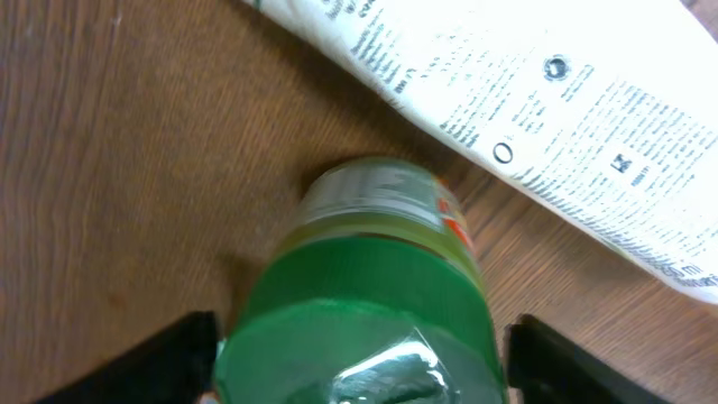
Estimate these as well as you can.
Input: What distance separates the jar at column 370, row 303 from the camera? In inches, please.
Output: About 2.6 in from the camera.
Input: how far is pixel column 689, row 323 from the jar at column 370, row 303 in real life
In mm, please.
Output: They're about 172 mm apart.
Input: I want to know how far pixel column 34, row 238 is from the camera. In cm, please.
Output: Its depth is about 18.7 cm.
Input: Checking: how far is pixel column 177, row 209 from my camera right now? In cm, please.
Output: Maybe 16.6 cm.
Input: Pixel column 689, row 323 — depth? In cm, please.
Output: 15.7 cm from the camera.
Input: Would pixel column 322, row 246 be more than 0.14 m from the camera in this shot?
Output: No.
